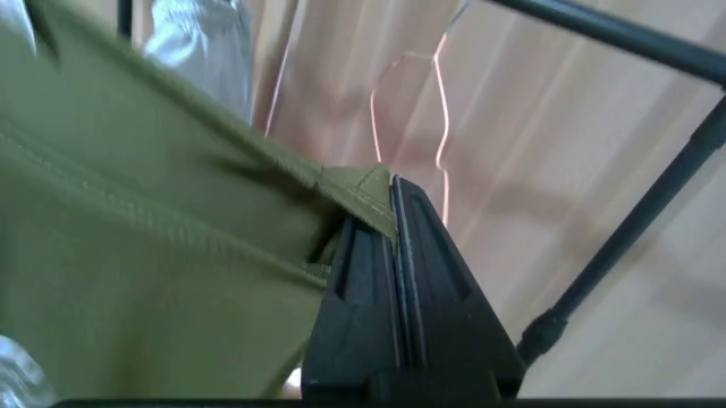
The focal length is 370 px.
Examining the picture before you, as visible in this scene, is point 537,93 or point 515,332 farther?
point 515,332

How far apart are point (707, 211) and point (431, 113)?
0.449 metres

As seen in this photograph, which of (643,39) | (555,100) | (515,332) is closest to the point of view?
(643,39)

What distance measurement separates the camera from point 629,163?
544 mm

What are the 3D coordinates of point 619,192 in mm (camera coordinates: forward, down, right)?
(570, -21, 410)

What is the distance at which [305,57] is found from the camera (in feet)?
1.991

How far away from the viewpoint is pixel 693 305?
2.063 ft

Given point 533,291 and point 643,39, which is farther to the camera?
point 533,291

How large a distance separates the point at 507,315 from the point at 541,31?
0.522 meters

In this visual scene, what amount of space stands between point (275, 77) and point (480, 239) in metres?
0.470

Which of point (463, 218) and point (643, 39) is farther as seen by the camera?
point (463, 218)

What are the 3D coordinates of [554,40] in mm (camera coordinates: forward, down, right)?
(498, -228, 267)

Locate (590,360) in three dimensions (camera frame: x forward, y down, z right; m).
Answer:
(0.745, 0.322, 0.476)

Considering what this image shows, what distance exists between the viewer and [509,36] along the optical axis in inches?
20.11

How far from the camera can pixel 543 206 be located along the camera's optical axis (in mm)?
608

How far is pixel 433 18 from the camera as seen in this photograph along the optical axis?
52.6 centimetres

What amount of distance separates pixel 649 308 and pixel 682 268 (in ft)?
0.324

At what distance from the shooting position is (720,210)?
0.546 m

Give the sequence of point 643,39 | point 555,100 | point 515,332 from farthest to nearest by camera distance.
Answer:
point 515,332 > point 555,100 > point 643,39

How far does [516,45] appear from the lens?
0.514 m

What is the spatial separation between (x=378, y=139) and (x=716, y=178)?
51.1 centimetres

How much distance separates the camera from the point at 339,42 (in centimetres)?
58.1

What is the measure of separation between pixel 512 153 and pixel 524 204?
9.5 centimetres
